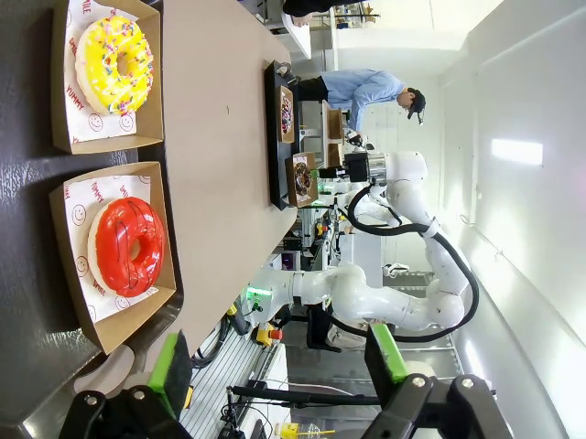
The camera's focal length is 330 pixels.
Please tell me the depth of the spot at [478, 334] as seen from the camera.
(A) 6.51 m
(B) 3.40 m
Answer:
B
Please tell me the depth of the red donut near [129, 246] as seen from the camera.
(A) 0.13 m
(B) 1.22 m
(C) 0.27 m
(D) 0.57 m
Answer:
C
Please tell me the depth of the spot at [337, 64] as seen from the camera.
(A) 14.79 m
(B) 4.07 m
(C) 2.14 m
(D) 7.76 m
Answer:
B
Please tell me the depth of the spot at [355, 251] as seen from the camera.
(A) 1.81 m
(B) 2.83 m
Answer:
B
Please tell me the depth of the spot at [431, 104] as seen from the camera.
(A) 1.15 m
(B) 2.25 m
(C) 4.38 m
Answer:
C
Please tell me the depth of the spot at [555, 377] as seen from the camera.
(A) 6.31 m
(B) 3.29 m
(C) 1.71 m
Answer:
C
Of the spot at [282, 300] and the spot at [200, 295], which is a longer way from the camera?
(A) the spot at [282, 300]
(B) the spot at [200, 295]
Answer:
A
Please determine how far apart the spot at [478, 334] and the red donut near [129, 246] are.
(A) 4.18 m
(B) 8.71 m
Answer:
A
